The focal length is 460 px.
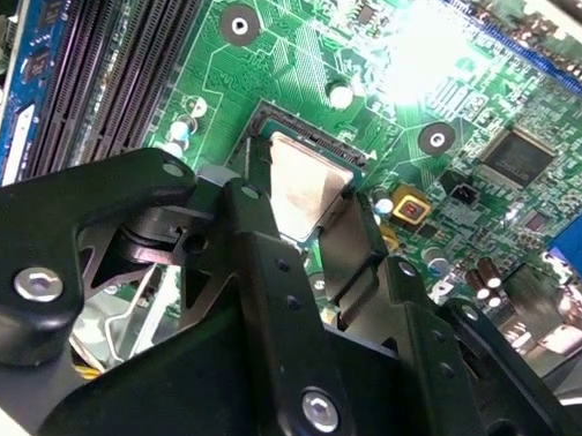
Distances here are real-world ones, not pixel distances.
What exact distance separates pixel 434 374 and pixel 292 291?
3.0 cm

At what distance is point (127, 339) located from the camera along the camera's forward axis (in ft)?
0.595

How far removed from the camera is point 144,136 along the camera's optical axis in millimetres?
155

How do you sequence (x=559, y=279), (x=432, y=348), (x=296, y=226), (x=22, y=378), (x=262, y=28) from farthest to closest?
1. (x=559, y=279)
2. (x=296, y=226)
3. (x=262, y=28)
4. (x=432, y=348)
5. (x=22, y=378)

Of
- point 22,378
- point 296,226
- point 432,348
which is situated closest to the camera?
point 22,378

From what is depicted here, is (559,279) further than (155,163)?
Yes

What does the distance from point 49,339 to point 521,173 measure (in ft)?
0.521

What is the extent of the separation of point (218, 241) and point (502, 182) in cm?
11.4

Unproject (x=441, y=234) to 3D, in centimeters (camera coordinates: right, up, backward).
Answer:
(5.9, -0.7, -18.1)

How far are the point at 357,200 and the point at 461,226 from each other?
4.9 cm

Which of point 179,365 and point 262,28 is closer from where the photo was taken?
point 179,365

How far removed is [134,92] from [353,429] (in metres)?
0.118

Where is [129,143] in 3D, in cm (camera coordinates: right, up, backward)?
(-5.4, 2.5, -15.2)

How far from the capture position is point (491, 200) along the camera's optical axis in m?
0.173

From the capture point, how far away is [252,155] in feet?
0.448

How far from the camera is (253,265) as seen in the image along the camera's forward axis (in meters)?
0.086

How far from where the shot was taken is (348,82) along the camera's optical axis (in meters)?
0.147

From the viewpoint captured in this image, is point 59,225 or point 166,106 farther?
point 166,106

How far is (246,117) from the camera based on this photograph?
15.3 centimetres

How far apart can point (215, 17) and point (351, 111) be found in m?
0.052

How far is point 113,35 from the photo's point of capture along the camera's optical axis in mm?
136

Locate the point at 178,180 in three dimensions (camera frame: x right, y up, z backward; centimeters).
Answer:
(-2.7, 0.9, -10.7)

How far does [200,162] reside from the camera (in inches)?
6.36
